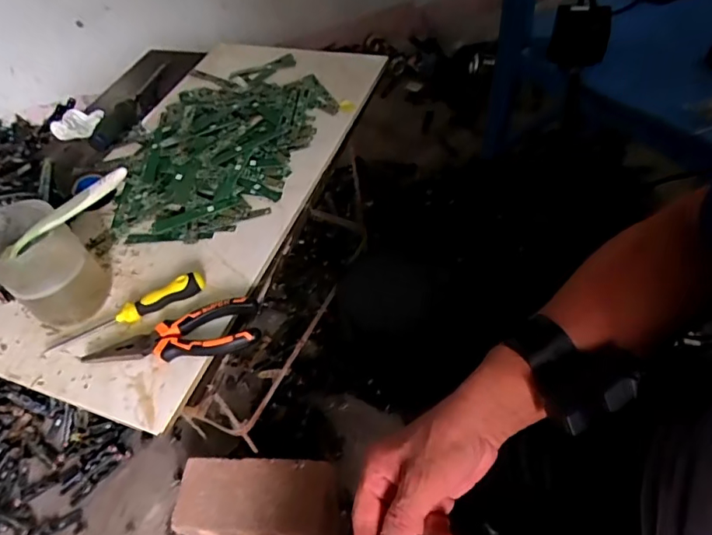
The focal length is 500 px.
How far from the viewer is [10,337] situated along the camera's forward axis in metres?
0.475

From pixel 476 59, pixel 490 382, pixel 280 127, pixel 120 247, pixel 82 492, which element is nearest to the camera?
pixel 490 382

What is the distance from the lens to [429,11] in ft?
3.721

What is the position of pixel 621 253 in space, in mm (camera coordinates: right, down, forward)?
(195, -11, 368)

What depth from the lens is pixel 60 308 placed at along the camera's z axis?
17.83 inches

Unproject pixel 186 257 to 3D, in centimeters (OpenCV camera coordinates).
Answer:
(-17.6, -1.1, 52.0)

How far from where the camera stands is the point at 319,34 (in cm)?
127.5

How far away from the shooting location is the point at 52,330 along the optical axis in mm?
476

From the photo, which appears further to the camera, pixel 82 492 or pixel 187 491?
pixel 82 492

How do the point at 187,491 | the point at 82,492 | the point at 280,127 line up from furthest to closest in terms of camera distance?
1. the point at 82,492
2. the point at 187,491
3. the point at 280,127

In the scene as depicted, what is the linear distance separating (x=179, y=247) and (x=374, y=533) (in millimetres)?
337

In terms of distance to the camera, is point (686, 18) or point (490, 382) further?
point (686, 18)

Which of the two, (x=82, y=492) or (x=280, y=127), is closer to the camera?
(x=280, y=127)

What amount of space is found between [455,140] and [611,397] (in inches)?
33.55

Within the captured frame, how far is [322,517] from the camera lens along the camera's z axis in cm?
67.3

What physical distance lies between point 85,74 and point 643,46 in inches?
48.62

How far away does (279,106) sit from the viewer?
63.9cm

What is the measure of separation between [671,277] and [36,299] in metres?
0.512

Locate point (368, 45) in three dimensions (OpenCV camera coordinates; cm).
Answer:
(2.9, -54.1, 122.0)

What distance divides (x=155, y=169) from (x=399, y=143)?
0.677 meters

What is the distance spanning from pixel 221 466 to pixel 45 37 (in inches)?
42.87

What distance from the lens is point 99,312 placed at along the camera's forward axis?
485 millimetres

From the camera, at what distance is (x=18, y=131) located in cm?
126.9
